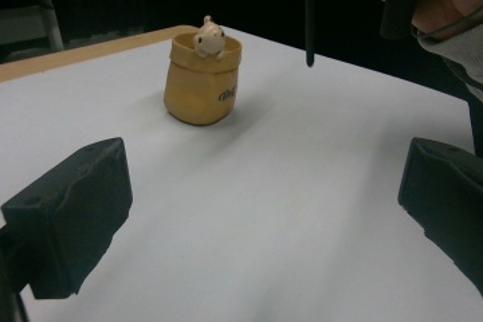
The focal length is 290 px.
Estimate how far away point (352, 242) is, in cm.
22.2
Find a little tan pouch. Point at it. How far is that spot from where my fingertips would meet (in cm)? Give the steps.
Where the fingertips would meet: at (270, 166), depth: about 11.2 cm
Little tan pouch: at (201, 83), depth: about 28.9 cm
Ahead = object depth - fingertip depth = 28.9 - 11.2 = 17.7 cm
Right of the fingertips: about -5.2 cm
Down from the fingertips: about -7.9 cm
Total distance = sqrt(ahead^2 + right^2 + down^2) = sqrt(17.7^2 + (-5.2)^2 + (-7.9)^2) = 20.1 cm
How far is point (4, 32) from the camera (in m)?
1.39
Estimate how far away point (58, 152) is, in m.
0.26
